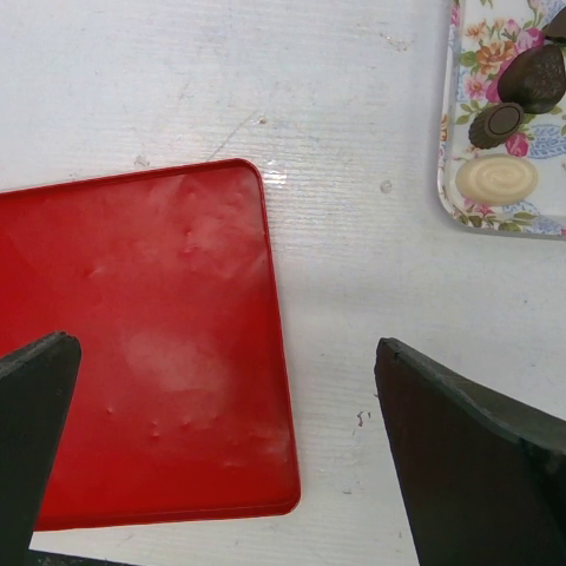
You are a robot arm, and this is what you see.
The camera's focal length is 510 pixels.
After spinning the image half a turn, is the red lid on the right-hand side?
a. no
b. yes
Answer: b
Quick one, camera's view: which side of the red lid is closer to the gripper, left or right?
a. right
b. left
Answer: a
